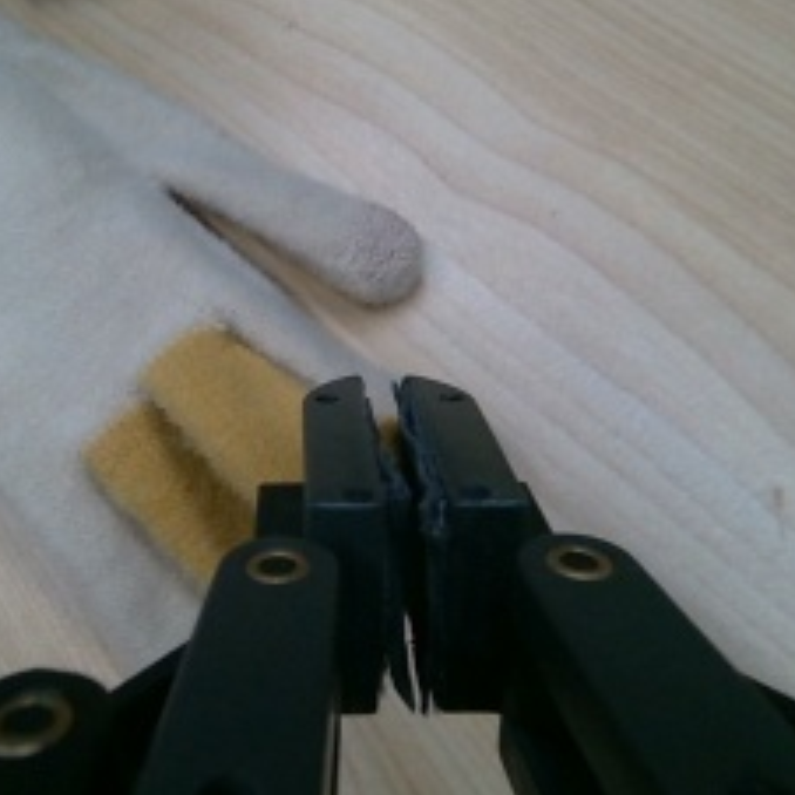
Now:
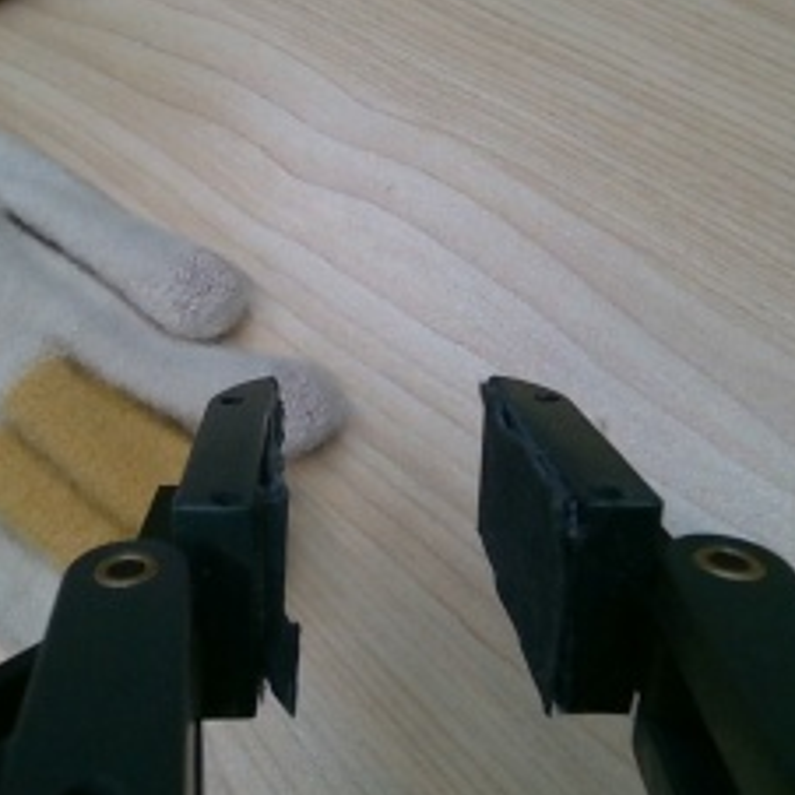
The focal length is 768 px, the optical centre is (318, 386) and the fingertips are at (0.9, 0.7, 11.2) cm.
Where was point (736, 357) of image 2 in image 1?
out of view
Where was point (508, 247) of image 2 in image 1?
[682, 293]
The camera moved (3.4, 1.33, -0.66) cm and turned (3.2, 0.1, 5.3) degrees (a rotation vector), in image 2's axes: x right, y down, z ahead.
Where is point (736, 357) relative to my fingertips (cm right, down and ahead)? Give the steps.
Same point in image 1: out of view, so can't triangulate
Estimated depth: about 15.5 cm
Right of the camera = (x - centre x) * depth / focal length = (736 - 318) * 15.5 / 768 = 8.4 cm
Down from the camera = (y - centre y) * depth / focal length = (357 - 386) * 15.5 / 768 = -0.6 cm
Offset = (right, down, depth) - fingertips = (8.4, -0.6, 15.5) - (0.9, 0.7, 11.2) = (7.5, -1.3, 4.3) cm
Between the fingers? no
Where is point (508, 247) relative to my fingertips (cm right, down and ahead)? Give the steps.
Same point in image 1: (682, 293)
Lens distortion: small
Corrected for the turn = (682, 293) rotated by (-3.2, -0.1, -5.3) degrees = (670, 303)
Shift in x = 670 - 508 = 162 px
Pixels from centre = 670 - 318 = 352 px
Depth = (focal length * move right - pixels from centre * move ahead) / shift = (768 * 3.4 - 352 * (-0.66)) / 162 = (2611.2 - (-232.32)) / 162 = 2843.52 / 162 = 17.6 cm
Right of the camera = (x - centre x) * depth / focal length = (508 - 318) * 17.6 / 768 = 4.4 cm
Down from the camera = (y - centre y) * depth / focal length = (247 - 386) * 17.6 / 768 = -3.2 cm
Offset = (right, down, depth) - fingertips = (4.4, -3.2, 17.6) - (0.9, 0.7, 11.2) = (3.5, -3.9, 6.4) cm
Between the fingers? no
